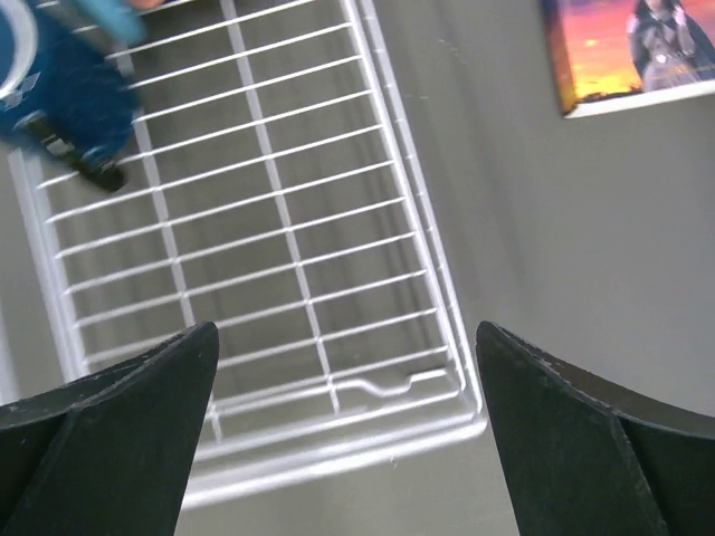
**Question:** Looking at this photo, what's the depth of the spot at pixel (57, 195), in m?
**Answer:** The camera is 0.360 m from the spot at pixel (57, 195).

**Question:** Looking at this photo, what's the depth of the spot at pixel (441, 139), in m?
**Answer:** The camera is 0.344 m from the spot at pixel (441, 139).

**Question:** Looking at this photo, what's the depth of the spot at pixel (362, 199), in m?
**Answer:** The camera is 0.346 m from the spot at pixel (362, 199).

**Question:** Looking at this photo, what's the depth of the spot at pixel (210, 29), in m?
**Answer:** The camera is 0.358 m from the spot at pixel (210, 29).

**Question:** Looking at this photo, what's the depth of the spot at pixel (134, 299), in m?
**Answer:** The camera is 0.353 m from the spot at pixel (134, 299).

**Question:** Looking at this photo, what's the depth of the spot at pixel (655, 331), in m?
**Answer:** The camera is 0.330 m from the spot at pixel (655, 331).

